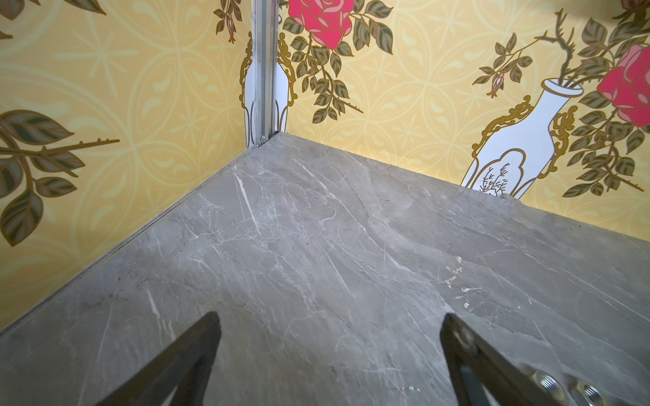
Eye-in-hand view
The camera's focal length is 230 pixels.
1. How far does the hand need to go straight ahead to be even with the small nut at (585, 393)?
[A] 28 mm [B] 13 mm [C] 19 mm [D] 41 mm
[D] 41 mm
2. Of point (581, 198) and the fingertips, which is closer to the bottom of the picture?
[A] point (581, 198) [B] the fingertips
[B] the fingertips
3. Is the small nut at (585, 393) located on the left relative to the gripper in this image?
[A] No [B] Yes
[A] No
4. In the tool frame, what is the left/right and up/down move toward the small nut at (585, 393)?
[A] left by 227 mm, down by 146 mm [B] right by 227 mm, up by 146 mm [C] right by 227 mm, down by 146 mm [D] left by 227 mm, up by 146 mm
[C] right by 227 mm, down by 146 mm
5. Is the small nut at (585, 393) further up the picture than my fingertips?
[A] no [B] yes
[A] no
